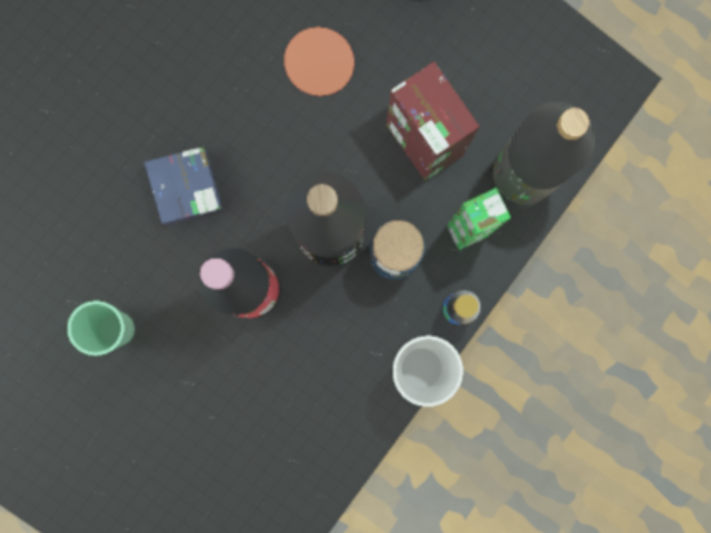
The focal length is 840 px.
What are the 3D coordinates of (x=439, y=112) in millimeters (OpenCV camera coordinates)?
(102, -186, 1025)

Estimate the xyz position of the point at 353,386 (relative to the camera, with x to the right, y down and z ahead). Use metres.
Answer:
(-0.003, 0.166, 1.164)

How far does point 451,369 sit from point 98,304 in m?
0.450

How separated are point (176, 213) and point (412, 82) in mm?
363

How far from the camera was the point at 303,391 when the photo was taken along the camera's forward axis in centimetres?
116.4

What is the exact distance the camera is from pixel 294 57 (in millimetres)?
1200

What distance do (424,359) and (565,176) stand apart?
346 millimetres

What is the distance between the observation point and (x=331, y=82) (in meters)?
1.196

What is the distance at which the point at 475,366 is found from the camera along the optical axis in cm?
188.9

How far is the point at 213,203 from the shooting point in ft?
3.800

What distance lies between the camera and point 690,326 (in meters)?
1.894

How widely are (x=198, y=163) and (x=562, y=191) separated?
502 millimetres

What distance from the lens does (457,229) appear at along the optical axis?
1.114 metres

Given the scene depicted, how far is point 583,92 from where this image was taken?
3.933ft

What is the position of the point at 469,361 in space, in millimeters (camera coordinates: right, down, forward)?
(258, 216, 1890)

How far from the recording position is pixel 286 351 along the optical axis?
116.9cm
